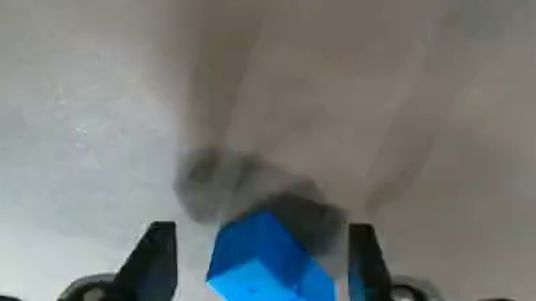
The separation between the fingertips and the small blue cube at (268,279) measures 0.015 metres.
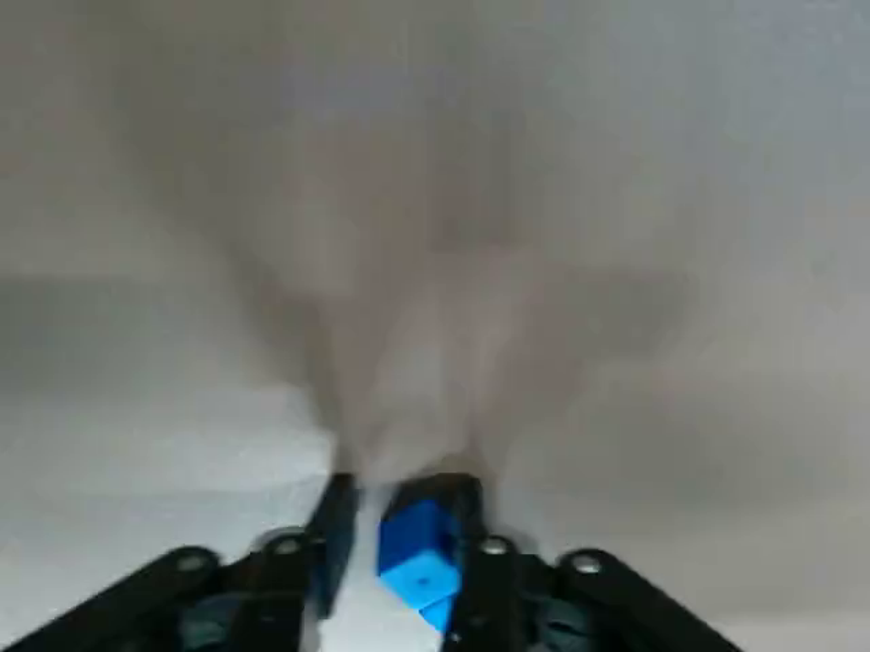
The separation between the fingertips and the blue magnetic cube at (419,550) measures 0.023 metres.
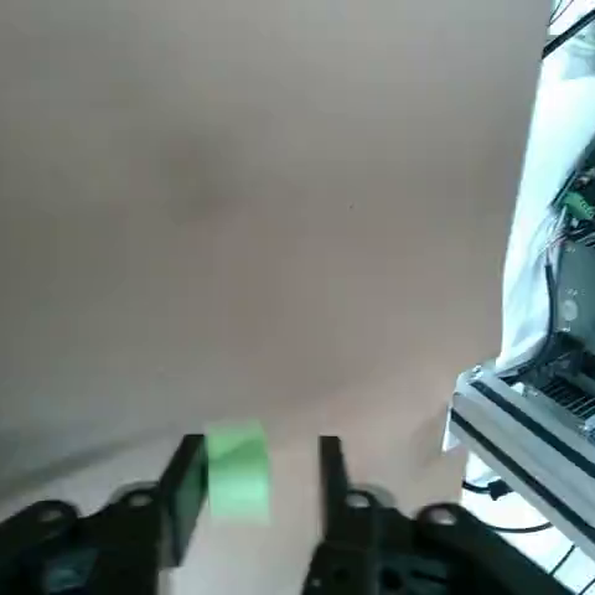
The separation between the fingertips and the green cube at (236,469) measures 0.010 metres.
